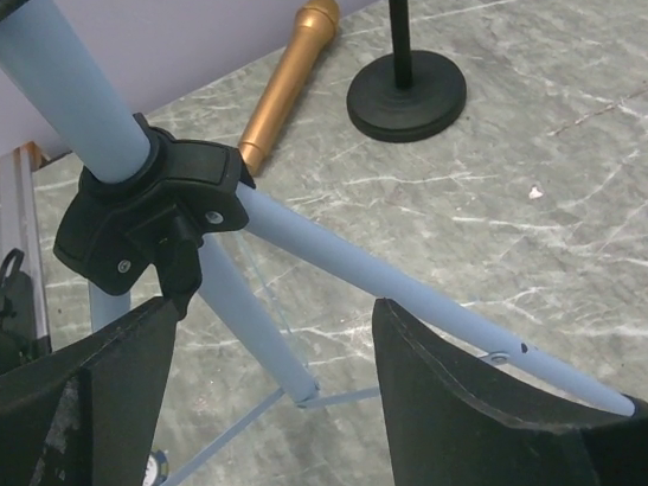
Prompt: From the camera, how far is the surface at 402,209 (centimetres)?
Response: The distance from the camera to the surface at 402,209 is 45.0 cm.

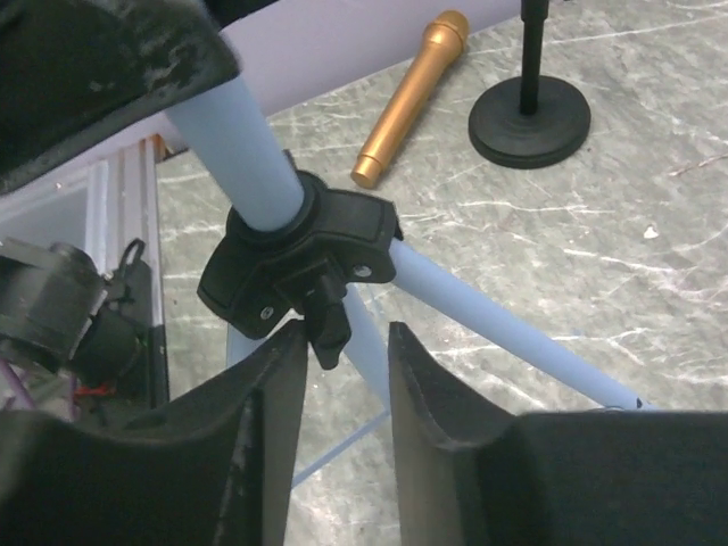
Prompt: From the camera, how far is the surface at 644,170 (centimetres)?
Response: The distance from the camera to the surface at 644,170 is 43.4 cm.

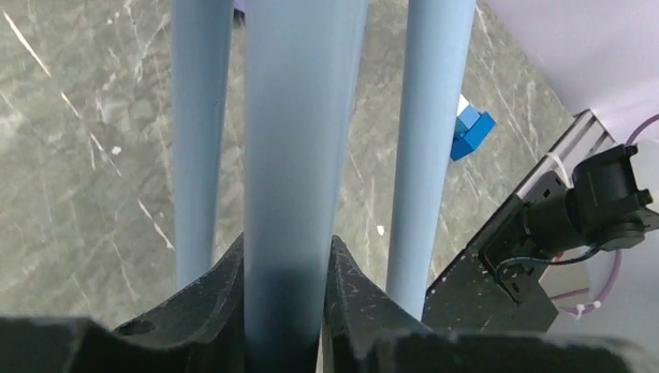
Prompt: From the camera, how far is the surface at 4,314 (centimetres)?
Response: The distance from the camera to the surface at 4,314 is 28.1 cm.

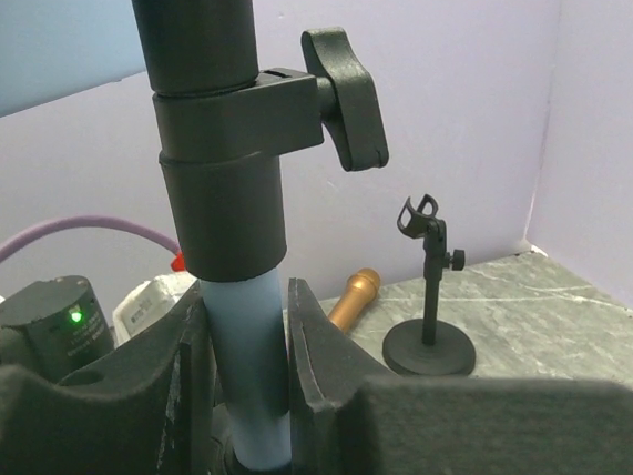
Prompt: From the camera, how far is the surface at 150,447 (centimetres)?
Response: The distance from the camera to the surface at 150,447 is 6.2 cm.

